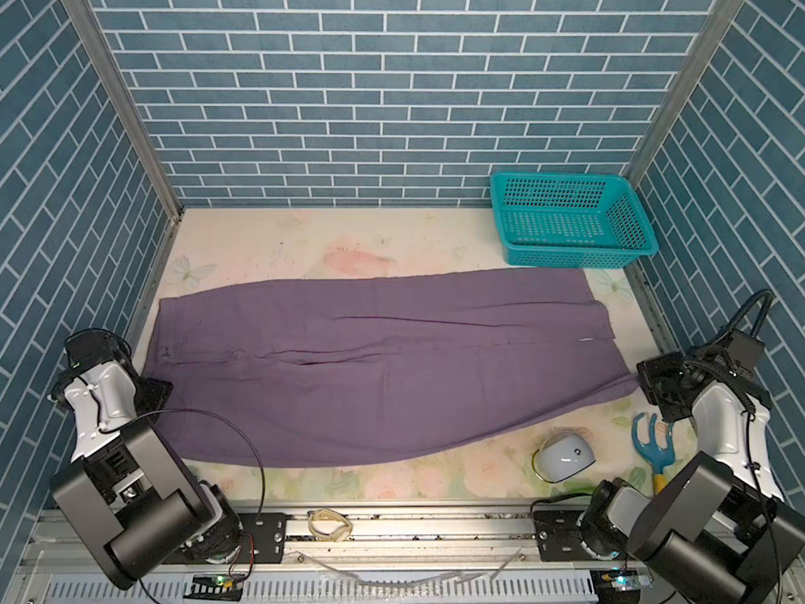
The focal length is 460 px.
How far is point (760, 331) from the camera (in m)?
0.730
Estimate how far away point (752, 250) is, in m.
0.816
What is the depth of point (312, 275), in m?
1.101
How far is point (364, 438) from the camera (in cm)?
85.1
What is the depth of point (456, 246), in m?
1.154
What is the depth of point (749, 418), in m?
0.508
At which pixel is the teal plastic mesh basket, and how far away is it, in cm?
(540, 219), 121.7 cm
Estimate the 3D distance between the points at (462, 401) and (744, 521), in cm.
51.0
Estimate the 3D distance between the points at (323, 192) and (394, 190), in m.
0.189
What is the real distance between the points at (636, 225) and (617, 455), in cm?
52.8
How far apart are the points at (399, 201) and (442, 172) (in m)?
0.146
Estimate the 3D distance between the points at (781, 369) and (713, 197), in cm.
33.8
